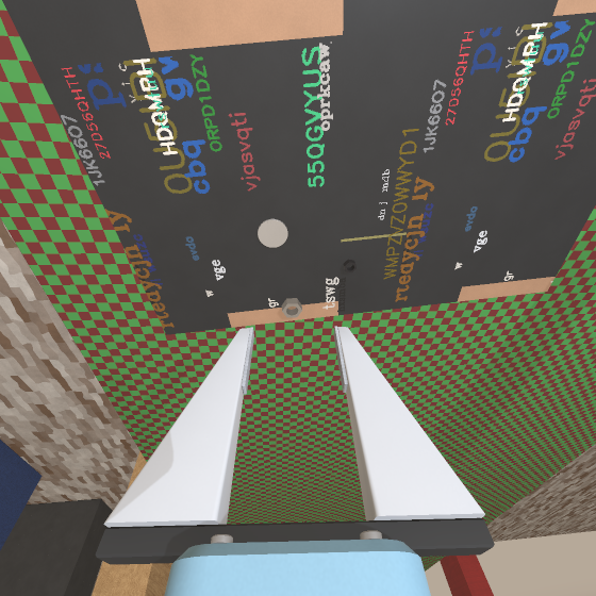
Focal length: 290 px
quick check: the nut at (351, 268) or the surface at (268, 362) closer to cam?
the nut at (351, 268)
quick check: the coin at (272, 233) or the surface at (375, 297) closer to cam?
the coin at (272, 233)
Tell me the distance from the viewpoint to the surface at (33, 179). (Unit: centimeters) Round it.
approximately 19 cm
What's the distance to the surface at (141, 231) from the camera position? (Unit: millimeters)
approximately 214 mm
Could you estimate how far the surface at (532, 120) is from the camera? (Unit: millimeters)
approximately 192 mm
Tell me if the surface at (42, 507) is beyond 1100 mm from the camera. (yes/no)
yes
